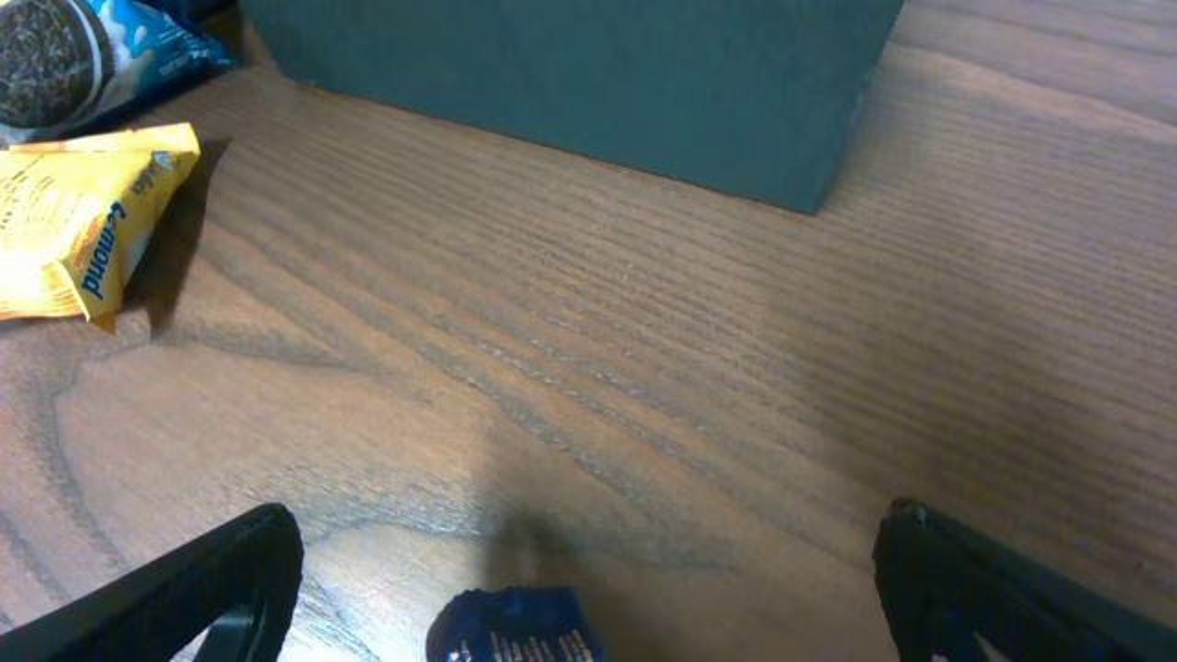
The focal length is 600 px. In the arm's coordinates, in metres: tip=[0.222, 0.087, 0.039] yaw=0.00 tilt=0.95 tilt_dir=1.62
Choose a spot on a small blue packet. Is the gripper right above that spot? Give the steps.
Small blue packet: at (512, 624)
Where the gripper would land: (597, 585)
Gap right in the picture ≈ -0.016 m
Gap up in the picture ≈ -0.009 m
Picture right, in the arm's axes = (cos(yaw), sin(yaw)) = (cos(0.00), sin(0.00)) = (1.000, 0.000)
Picture up, in the arm's axes = (-sin(yaw), cos(yaw)) = (0.000, 1.000)
Move = gap right * picture right + gap up * picture up = -0.016 * (1.000, 0.000) + (-0.009) * (0.000, 1.000) = (-0.016, -0.009) m
Target = tip + move = (0.222, 0.087) + (-0.016, -0.009) = (0.206, 0.078) m
Length of the move = sqrt((-0.016)^2 + (-0.009)^2) = 0.018 m
Lined up (within 0.02 m)? 0.018 < 0.02, so yes
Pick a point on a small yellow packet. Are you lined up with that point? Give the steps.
Small yellow packet: at (87, 186)
Where the gripper would land: (597, 585)
Gap right in the picture ≈ -0.150 m
Gap up in the picture ≈ 0.107 m
Picture right, in the arm's axes = (cos(yaw), sin(yaw)) = (cos(0.00), sin(0.00)) = (1.000, 0.000)
Picture up, in the arm's axes = (-sin(yaw), cos(yaw)) = (0.000, 1.000)
Move = gap right * picture right + gap up * picture up = -0.150 * (1.000, 0.000) + 0.107 * (0.000, 1.000) = (-0.150, 0.107) m
Target = tip + move = (0.222, 0.087) + (-0.150, 0.107) = (0.072, 0.194) m
Length of the move = sqrt((-0.150)^2 + 0.107^2) = 0.184 m
Lined up (within 0.02 m)? 0.184 >= 0.02, so no
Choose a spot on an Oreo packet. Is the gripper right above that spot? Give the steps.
Oreo packet: at (100, 54)
Where the gripper would land: (597, 585)
Gap right in the picture ≈ -0.167 m
Gap up in the picture ≈ 0.164 m
Picture right, in the arm's axes = (cos(yaw), sin(yaw)) = (cos(0.00), sin(0.00)) = (1.000, 0.000)
Picture up, in the arm's axes = (-sin(yaw), cos(yaw)) = (0.000, 1.000)
Move = gap right * picture right + gap up * picture up = -0.167 * (1.000, 0.000) + 0.164 * (0.000, 1.000) = (-0.167, 0.164) m
Target = tip + move = (0.222, 0.087) + (-0.167, 0.164) = (0.055, 0.251) m
Length of the move = sqrt((-0.167)^2 + 0.164^2) = 0.234 m
Lined up (within 0.02 m)? 0.234 >= 0.02, so no
